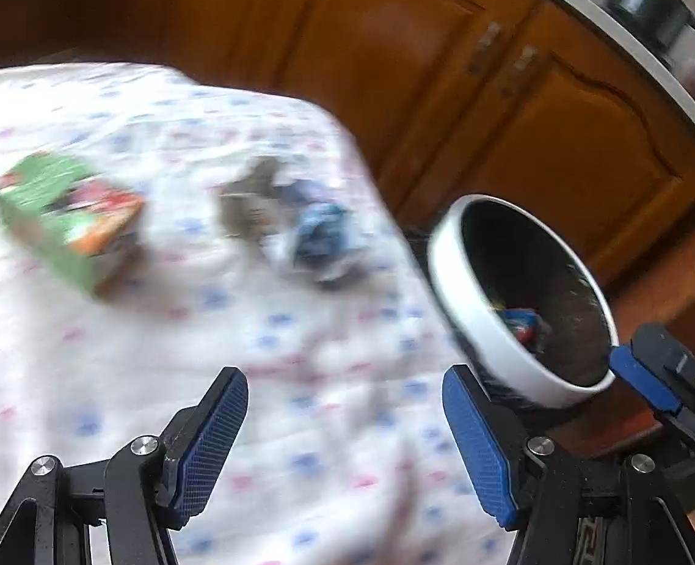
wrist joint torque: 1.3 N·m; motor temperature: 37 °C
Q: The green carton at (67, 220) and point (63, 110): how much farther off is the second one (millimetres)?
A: 68 mm
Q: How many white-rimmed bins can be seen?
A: Just one
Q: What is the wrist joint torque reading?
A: The wrist joint torque is 1.3 N·m.
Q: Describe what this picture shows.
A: A robot gripper with blue pads reaches over a spotted cloth holding a colourful box and some crumpled litter, with a white-rimmed bin and wooden cabinets beyond.
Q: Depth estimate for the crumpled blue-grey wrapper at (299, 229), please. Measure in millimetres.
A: 189 mm
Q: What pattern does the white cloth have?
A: Small blue and pink spots
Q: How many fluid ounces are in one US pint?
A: There are 16 fluid ounces in one US pint.
